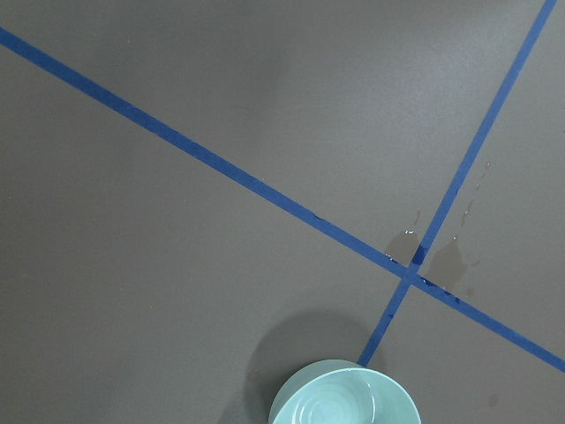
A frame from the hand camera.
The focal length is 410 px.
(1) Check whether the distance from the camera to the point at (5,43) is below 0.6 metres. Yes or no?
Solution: yes
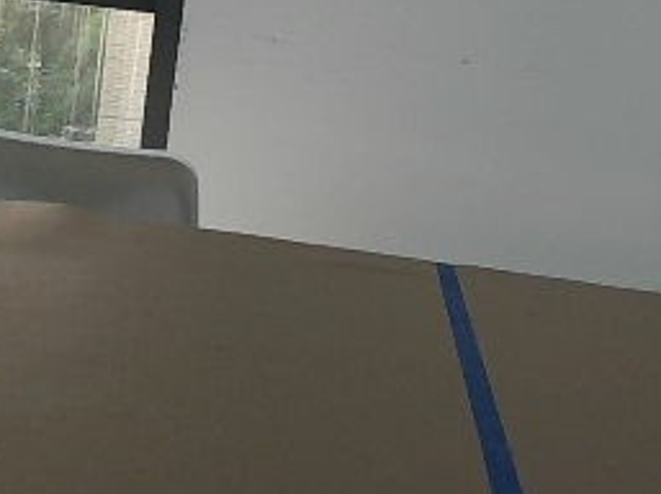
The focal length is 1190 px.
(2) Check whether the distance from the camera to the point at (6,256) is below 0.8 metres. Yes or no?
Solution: yes
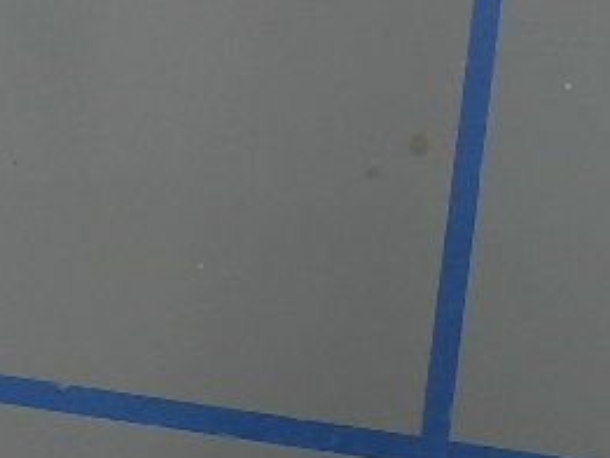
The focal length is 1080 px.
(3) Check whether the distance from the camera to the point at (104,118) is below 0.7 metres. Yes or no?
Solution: yes
